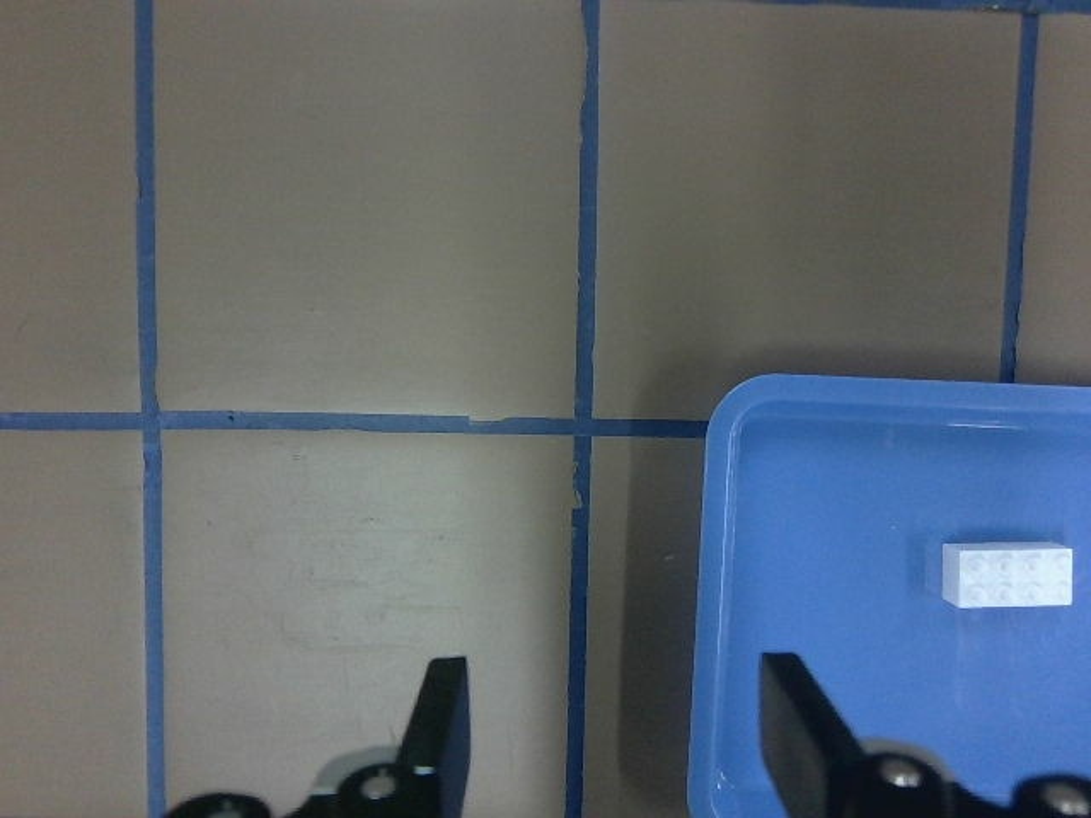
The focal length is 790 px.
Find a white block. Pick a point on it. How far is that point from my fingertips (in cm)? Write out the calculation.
Where the fingertips would meet: pixel (611, 695), depth ~ 16.0 cm
White block: pixel (986, 575), depth ~ 43.3 cm
Ahead = object depth - fingertip depth = 43.3 - 16.0 = 27.3 cm
Right of the fingertips ~ 22.7 cm
Down from the fingertips ~ 3.2 cm
Total distance = sqrt(ahead**2 + right**2 + down**2) = sqrt(27.3**2 + 22.7**2 + 3.2**2) = 35.6 cm
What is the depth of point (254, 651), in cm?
44.9
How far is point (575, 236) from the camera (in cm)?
43.6
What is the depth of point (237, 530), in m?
0.444
